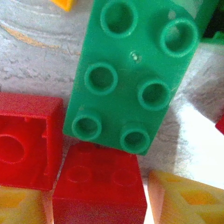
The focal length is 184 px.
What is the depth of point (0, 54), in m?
0.07
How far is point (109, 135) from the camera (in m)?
0.06
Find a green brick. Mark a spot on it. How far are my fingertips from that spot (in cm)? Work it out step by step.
Where the fingertips would meet: at (101, 181), depth ≈ 9.3 cm
Green brick: at (132, 79), depth ≈ 5.4 cm
Ahead = object depth - fingertip depth = 5.4 - 9.3 = -3.9 cm
Right of the fingertips ≈ 0.8 cm
Down from the fingertips ≈ -4.5 cm
Total distance = sqrt(ahead^2 + right^2 + down^2) = sqrt((-3.9)^2 + 0.8^2 + (-4.5)^2) = 6.0 cm
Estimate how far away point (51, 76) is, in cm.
7.6
